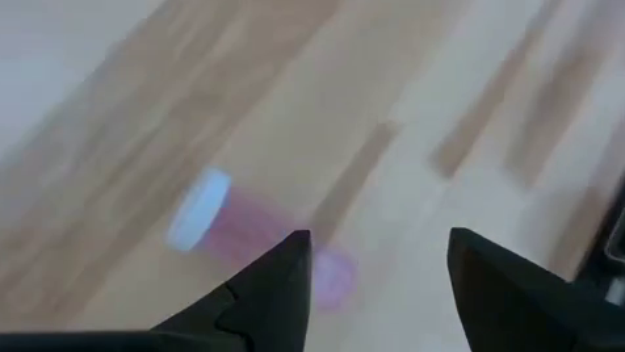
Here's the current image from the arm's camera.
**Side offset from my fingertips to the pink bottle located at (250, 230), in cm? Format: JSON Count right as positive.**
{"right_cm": -4.5}

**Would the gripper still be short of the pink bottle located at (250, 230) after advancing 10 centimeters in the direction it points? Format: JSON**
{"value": false}

